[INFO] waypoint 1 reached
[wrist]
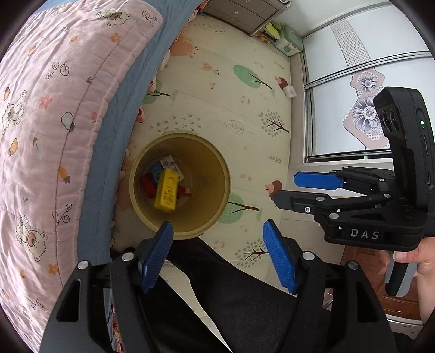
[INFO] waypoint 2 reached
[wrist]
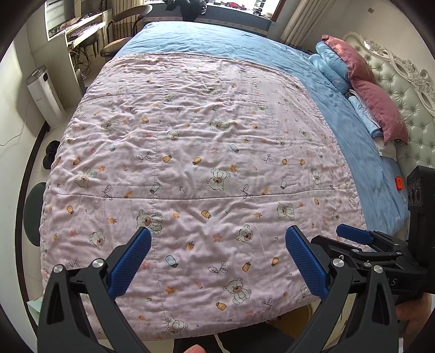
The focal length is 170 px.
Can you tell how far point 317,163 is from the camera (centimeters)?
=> 48.5 centimetres.
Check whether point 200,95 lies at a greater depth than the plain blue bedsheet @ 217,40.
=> No.
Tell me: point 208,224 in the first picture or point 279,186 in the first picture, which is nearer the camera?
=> Point 208,224 in the first picture.
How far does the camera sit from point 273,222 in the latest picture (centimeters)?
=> 37.0 centimetres.
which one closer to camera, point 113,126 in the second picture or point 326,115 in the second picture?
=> Point 113,126 in the second picture.
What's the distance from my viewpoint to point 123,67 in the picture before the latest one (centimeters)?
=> 16.4 centimetres.
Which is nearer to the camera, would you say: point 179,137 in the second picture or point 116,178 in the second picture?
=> Point 116,178 in the second picture.
